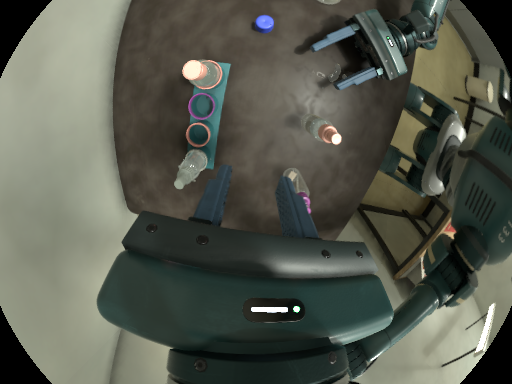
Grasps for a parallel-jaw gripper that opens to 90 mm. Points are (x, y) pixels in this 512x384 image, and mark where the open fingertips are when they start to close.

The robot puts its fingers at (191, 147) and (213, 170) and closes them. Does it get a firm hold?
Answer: No

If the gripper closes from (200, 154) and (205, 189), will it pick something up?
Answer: No

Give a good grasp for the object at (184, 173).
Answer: [[174, 169], [199, 174]]

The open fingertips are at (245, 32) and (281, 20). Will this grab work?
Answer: Yes

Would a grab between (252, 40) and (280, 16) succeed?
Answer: Yes

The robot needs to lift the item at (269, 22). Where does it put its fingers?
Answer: [[248, 24], [279, 28]]

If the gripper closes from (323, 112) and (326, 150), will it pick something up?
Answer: Yes

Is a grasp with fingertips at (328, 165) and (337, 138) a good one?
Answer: No

